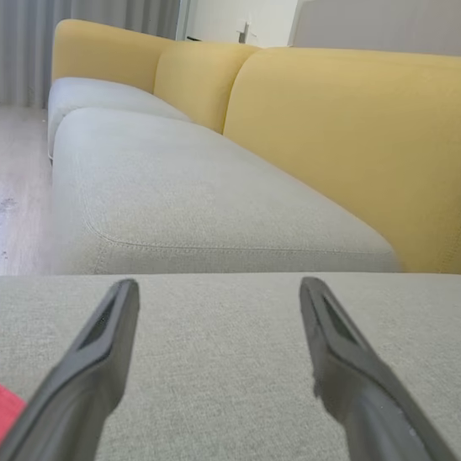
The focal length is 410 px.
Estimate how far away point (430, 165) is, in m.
0.729
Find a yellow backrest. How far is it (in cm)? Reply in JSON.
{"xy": [449, 145], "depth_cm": 69.9}
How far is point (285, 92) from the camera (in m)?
1.203
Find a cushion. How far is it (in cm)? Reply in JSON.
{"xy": [172, 204], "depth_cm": 61.7}
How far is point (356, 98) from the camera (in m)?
0.919
